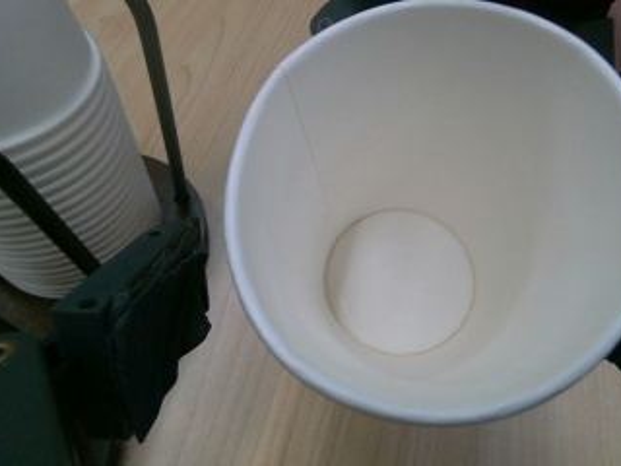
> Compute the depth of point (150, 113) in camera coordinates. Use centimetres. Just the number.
28.3
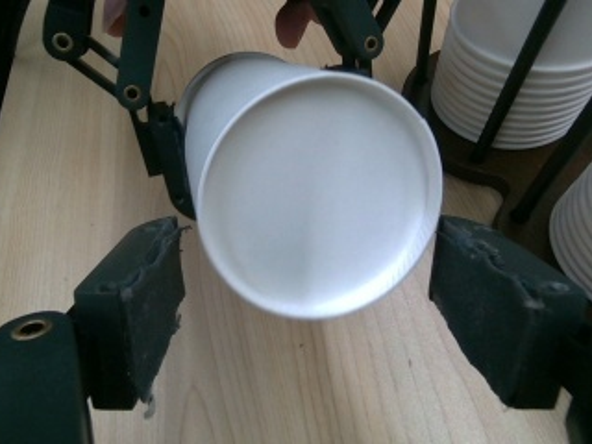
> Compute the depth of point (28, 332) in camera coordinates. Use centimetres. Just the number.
6.3
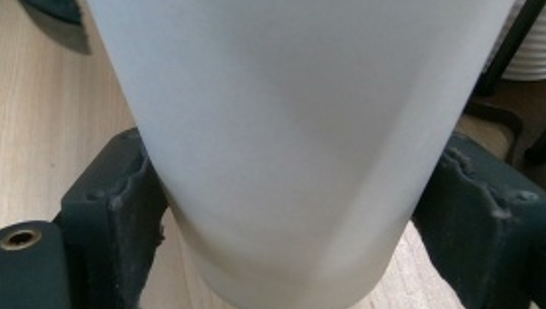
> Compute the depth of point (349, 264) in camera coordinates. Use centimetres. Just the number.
8.4
